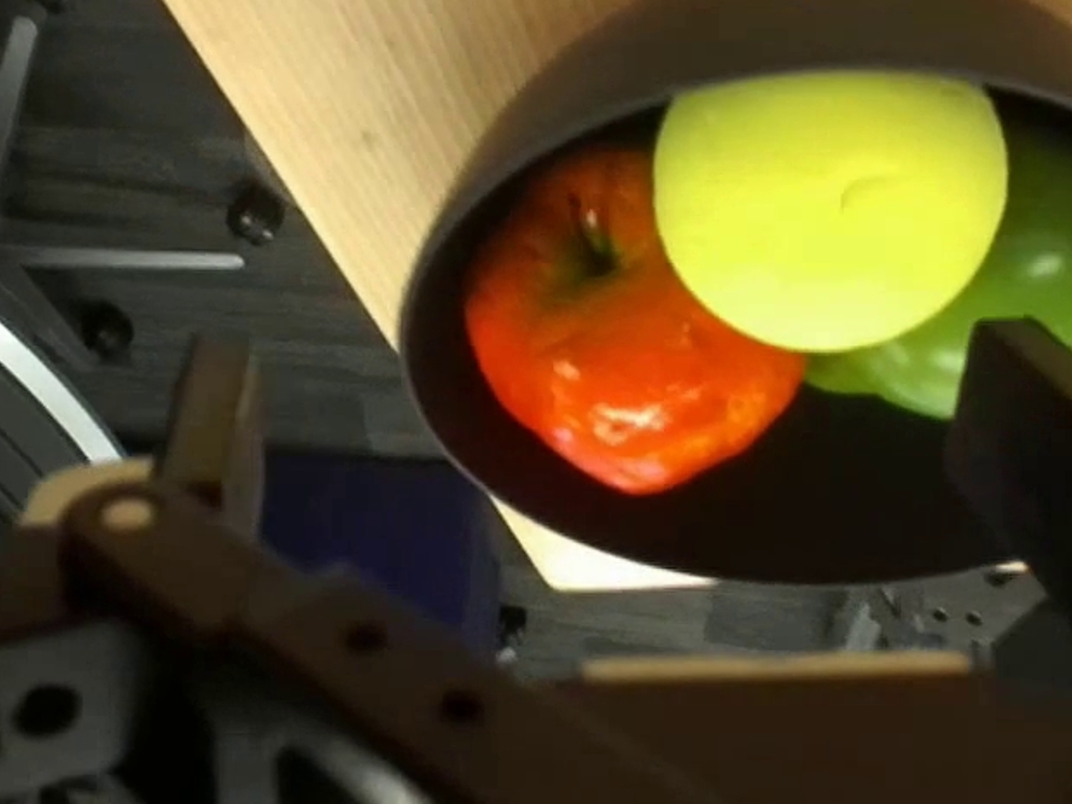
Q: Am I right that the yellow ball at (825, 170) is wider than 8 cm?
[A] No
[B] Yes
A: [A] No
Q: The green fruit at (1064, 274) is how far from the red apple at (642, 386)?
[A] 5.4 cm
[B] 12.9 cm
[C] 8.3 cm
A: [C] 8.3 cm
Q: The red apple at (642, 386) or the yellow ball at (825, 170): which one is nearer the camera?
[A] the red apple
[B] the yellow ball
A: [B] the yellow ball
